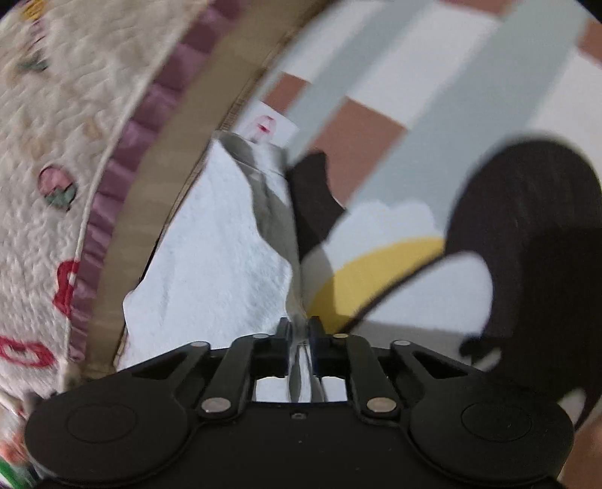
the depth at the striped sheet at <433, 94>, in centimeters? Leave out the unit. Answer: 15.1
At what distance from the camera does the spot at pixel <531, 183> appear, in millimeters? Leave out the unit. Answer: 105
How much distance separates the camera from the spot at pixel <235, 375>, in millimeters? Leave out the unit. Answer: 68
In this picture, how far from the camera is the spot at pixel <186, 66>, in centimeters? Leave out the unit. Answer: 26.0
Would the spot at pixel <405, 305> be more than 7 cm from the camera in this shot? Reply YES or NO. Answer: YES
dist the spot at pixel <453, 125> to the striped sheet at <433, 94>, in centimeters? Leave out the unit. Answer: 3.2
